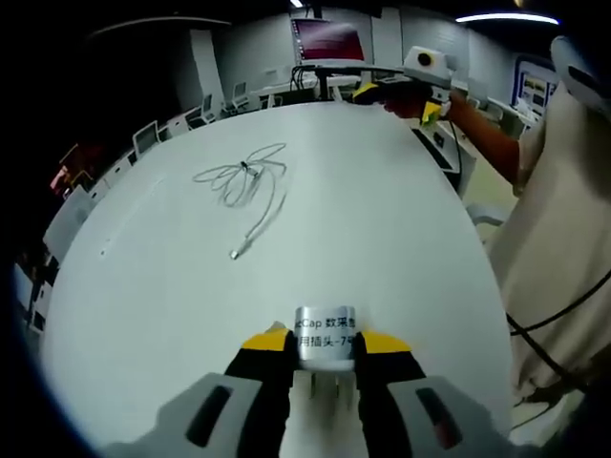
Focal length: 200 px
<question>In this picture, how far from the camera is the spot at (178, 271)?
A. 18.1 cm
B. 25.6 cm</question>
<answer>A</answer>
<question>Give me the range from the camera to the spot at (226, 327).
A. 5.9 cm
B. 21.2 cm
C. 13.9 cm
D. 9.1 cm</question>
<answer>C</answer>
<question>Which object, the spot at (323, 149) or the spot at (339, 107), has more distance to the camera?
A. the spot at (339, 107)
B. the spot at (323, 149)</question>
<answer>A</answer>
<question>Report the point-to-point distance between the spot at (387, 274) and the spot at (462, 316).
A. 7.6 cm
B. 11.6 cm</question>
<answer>A</answer>
